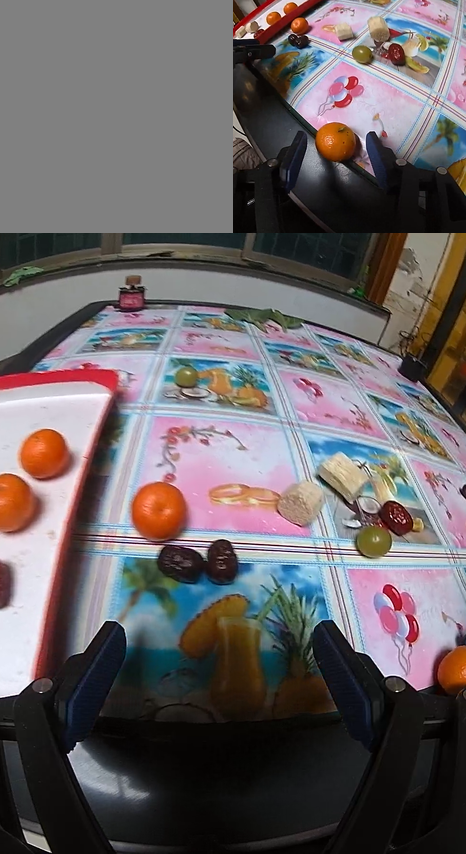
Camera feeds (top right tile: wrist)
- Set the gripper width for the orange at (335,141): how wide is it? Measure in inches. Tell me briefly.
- I'd put it at 1.4 inches.
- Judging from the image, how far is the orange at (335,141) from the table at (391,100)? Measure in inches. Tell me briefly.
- Somewhere around 3.2 inches.
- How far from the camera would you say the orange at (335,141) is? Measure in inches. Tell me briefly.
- Maybe 4.6 inches.
